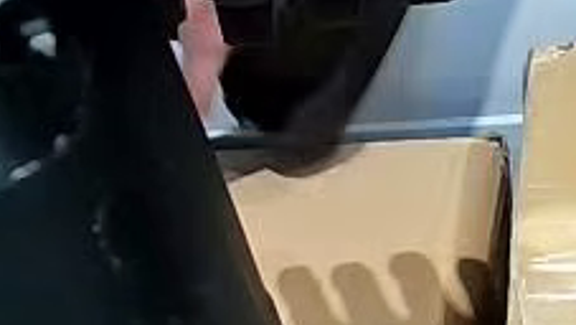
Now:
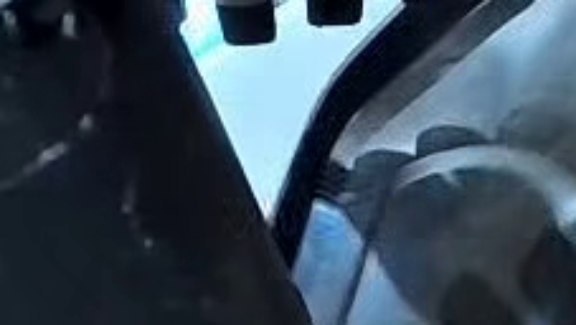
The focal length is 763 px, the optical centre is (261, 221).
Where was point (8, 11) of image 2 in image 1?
on the gripper
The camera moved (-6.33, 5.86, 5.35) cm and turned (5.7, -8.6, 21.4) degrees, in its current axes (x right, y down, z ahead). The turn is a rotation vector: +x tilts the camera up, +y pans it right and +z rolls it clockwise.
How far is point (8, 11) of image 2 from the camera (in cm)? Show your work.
In image 1: it moves with the camera, so can't triangulate
Depth by eye: about 5.0 cm
